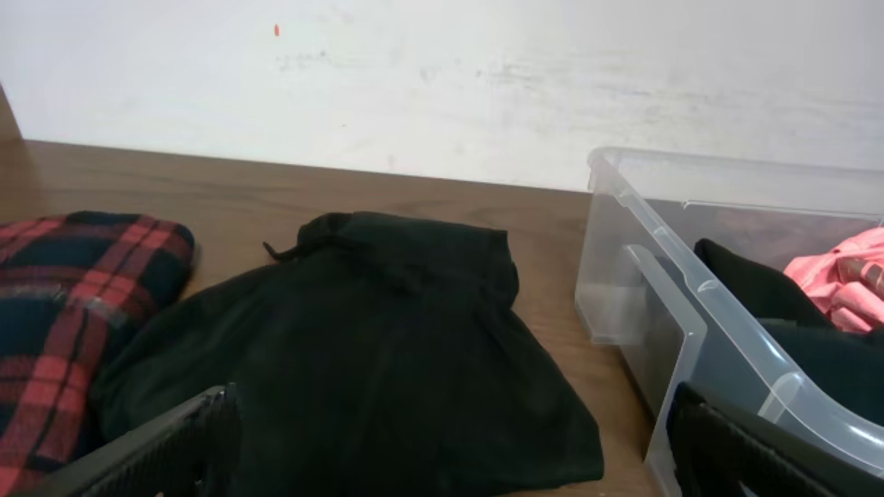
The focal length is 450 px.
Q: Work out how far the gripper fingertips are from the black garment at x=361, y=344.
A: Looks like 194 millimetres.
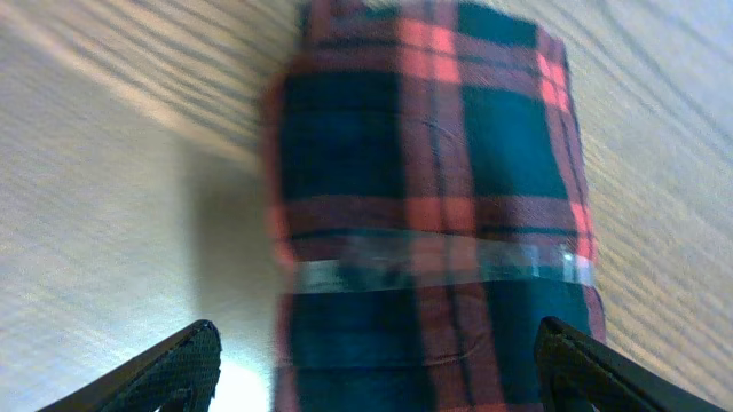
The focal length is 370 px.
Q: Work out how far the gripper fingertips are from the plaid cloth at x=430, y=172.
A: Looks like 79 millimetres.
